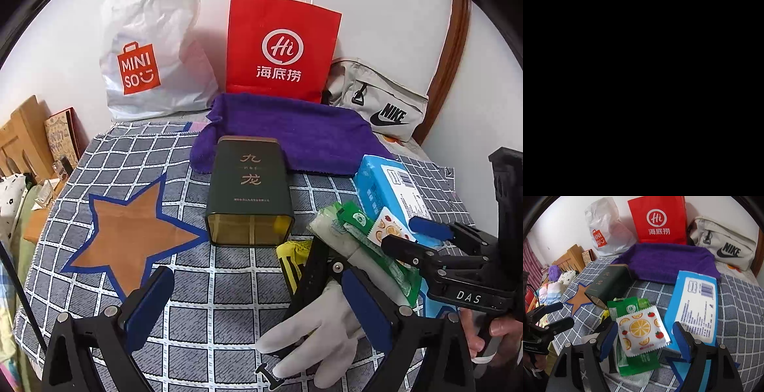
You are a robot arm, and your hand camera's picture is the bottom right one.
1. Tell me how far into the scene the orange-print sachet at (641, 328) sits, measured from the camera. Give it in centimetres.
approximately 12.1 cm
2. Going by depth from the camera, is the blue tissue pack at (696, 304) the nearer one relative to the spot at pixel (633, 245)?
yes
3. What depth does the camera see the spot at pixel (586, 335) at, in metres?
approximately 0.192 m
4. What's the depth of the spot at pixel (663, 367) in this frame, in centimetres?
approximately 12.9 cm
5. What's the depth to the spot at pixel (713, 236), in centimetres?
approximately 22.2 cm
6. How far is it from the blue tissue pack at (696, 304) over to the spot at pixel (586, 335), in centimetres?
approximately 25.7 cm
